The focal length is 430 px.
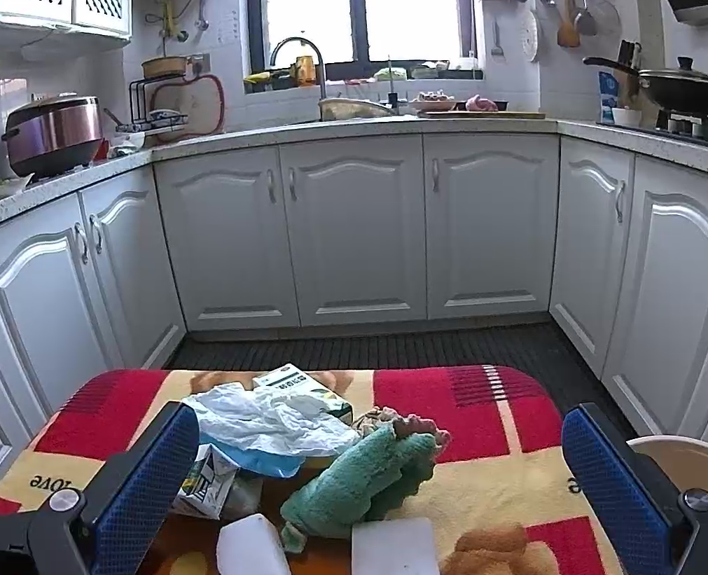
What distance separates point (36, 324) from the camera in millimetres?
752

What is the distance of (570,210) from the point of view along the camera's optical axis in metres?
1.240

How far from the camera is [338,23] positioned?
1773mm

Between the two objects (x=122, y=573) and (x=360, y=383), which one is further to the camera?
(x=360, y=383)

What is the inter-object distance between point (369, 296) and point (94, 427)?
1153 mm

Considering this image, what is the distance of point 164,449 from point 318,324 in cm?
145.4

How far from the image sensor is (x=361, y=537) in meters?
0.255

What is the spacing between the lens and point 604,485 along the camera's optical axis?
7.9 cm

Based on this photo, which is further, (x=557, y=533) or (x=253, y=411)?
(x=253, y=411)

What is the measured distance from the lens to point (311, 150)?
1.296 meters

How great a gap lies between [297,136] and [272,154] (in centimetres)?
10.0

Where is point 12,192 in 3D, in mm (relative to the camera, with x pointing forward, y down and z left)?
(681, -195, 720)

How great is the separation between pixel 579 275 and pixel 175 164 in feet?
4.447

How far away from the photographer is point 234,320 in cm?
154.1

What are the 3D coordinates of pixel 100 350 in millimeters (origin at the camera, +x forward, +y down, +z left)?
(1002, 167, 676)

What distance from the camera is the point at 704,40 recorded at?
927 mm

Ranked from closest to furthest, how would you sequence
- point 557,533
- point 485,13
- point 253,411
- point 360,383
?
point 557,533 < point 253,411 < point 360,383 < point 485,13

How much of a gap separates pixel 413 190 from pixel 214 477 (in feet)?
3.896

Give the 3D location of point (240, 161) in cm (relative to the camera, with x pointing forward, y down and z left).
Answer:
(131.3, -40.2, 36.6)

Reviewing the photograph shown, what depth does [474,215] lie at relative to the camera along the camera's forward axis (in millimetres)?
1363

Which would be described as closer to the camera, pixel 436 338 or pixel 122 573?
pixel 122 573

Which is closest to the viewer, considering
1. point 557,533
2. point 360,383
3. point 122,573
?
point 122,573

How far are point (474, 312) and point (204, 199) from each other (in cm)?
101.4
